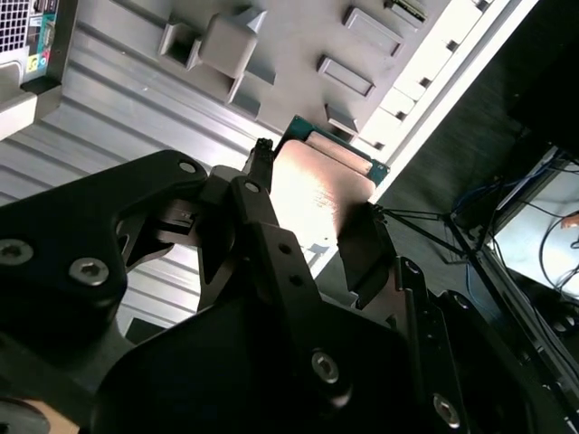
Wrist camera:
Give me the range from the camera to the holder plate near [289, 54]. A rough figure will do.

34 centimetres.

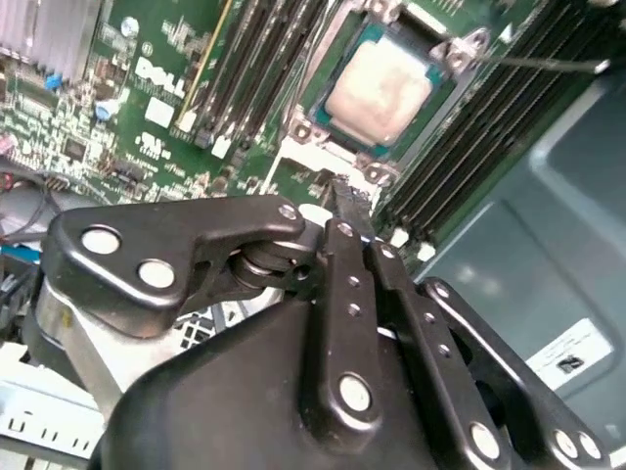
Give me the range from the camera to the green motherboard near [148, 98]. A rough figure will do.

21 centimetres.

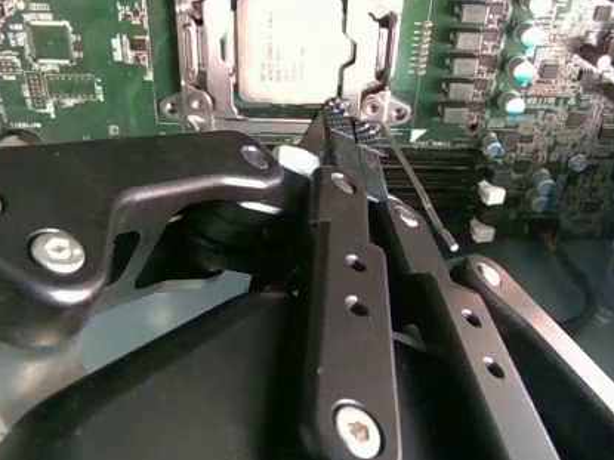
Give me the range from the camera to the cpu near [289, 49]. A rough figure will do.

22 centimetres.

